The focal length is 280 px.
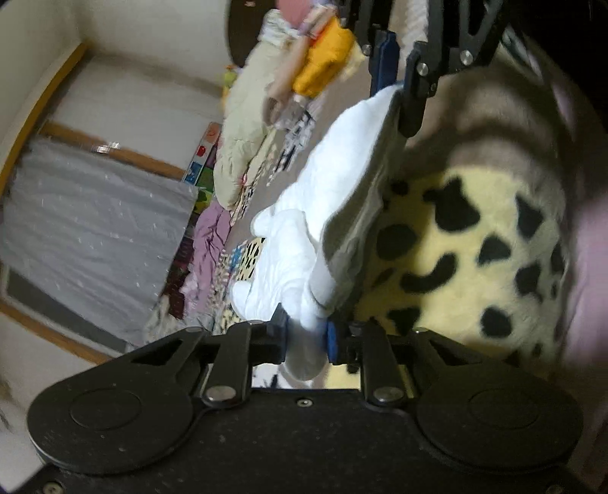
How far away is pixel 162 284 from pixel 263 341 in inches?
72.62

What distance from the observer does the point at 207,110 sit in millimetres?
1946

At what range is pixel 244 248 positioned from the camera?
2.597 feet

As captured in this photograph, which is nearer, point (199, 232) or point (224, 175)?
point (224, 175)

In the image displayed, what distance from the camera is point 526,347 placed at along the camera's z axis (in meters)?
0.09

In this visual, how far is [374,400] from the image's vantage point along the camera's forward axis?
0.185ft

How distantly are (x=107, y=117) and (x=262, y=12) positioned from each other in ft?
4.68

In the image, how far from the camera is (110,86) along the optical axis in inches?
63.67

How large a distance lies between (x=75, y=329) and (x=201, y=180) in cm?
147.9

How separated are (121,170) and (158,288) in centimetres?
85.4

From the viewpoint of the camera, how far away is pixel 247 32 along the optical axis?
49.39 inches

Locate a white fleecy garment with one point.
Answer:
(334, 197)

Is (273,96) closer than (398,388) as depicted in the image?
No

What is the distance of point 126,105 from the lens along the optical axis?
1.69 m

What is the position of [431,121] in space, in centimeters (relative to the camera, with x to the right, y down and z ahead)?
(10.3, -10.1, 20.1)

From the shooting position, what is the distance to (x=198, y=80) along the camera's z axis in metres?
1.89

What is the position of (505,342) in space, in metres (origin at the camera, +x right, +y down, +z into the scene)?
(0.089, 0.044, 0.098)

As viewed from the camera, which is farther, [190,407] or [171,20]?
[171,20]
